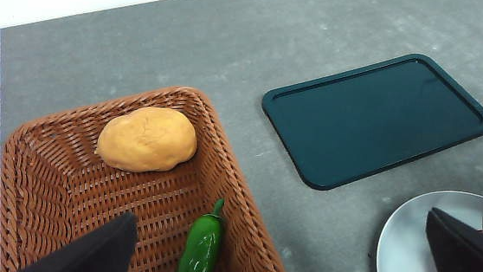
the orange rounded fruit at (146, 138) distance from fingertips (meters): 0.294
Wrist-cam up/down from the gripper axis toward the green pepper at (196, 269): down
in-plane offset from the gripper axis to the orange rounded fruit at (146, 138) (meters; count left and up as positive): 0.134, -0.073
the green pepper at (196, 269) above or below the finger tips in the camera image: below
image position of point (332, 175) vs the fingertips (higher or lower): higher
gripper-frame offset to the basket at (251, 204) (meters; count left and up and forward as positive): 0.029, -0.115, 0.196
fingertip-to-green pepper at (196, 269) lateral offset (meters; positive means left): 0.074
